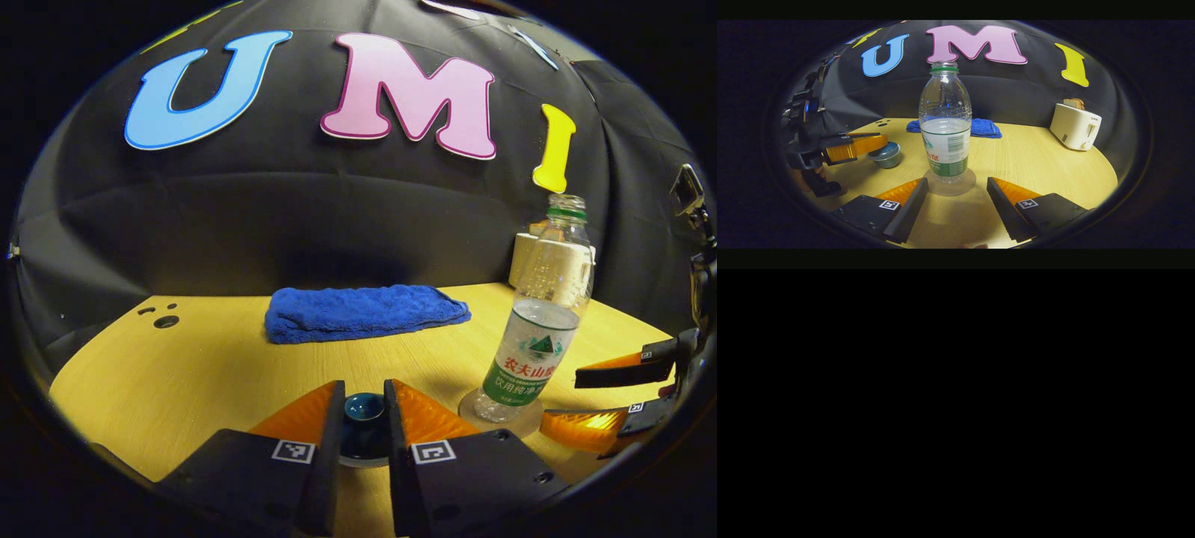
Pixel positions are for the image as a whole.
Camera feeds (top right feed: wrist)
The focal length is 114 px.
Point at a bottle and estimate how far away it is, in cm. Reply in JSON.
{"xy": [945, 127], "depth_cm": 12.7}
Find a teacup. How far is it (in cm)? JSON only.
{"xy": [886, 155], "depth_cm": 19.6}
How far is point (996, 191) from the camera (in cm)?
10.7
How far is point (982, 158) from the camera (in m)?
0.272
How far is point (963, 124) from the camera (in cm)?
13.3
